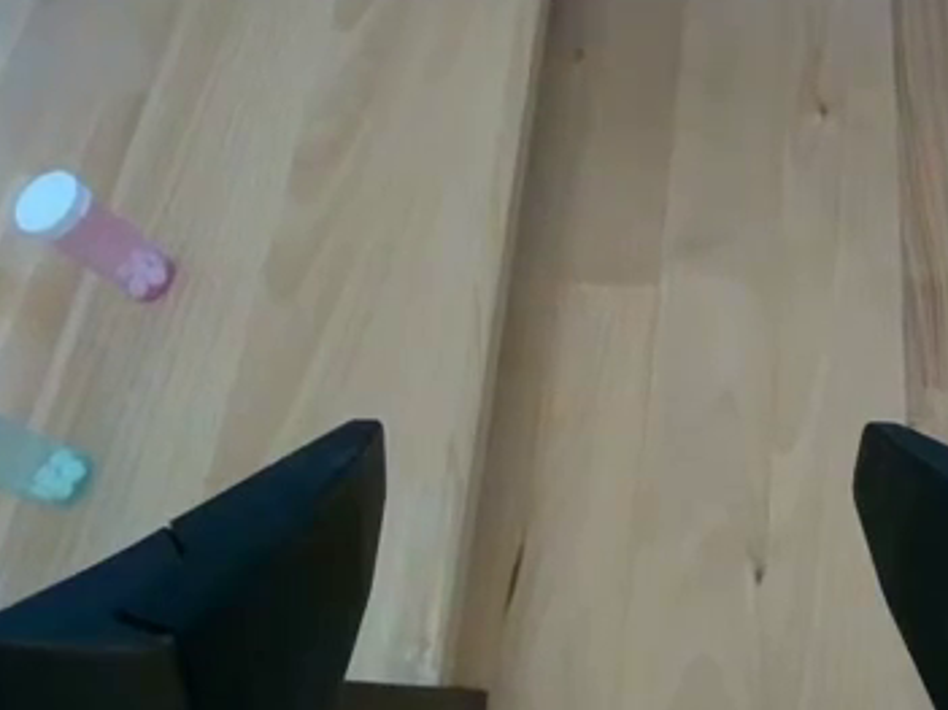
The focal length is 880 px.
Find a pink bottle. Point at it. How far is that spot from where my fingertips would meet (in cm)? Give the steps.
Where the fingertips would meet: at (617, 477), depth ≈ 11.0 cm
Pink bottle: at (58, 211), depth ≈ 31.9 cm
Forward = object depth - fingertip depth = 31.9 - 11.0 = 20.9 cm
Right of the fingertips ≈ -18.6 cm
Down from the fingertips ≈ -6.1 cm
Distance = sqrt(forward^2 + right^2 + down^2) = sqrt(20.9^2 + (-18.6)^2 + (-6.1)^2) = 28.6 cm
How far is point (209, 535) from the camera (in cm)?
7.4
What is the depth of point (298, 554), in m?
0.078
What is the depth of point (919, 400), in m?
0.315
